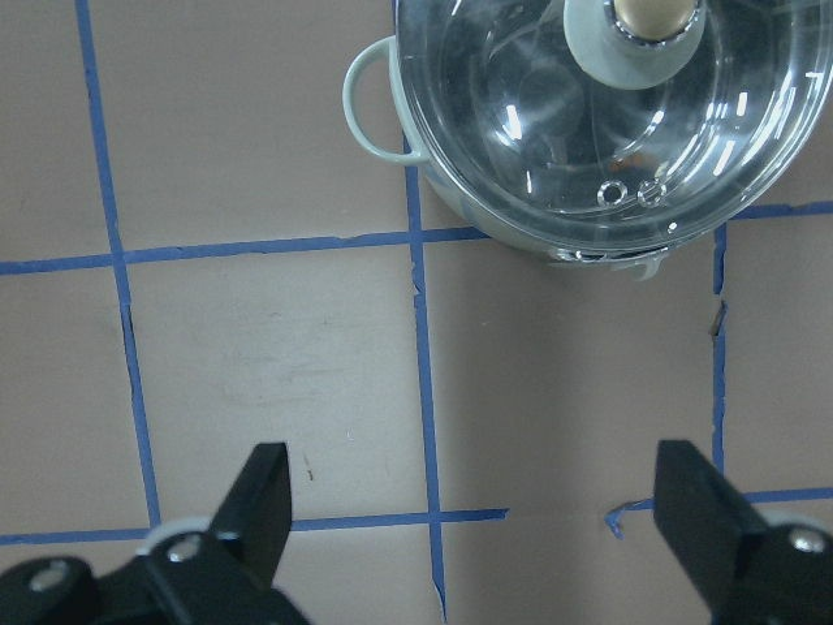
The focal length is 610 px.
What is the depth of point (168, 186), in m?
0.47
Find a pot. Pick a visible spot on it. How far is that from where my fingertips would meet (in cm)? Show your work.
Where the fingertips would meet: pixel (470, 458), depth ≈ 15.9 cm
Pot: pixel (586, 117), depth ≈ 41.8 cm
Ahead = object depth - fingertip depth = 41.8 - 15.9 = 25.9 cm
Right of the fingertips ≈ 9.8 cm
Down from the fingertips ≈ -17.1 cm
Total distance = √(ahead² + right² + down²) = √(25.9² + 9.8² + (-17.1)²) = 32.5 cm
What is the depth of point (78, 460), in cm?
50.8
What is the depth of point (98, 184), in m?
0.47
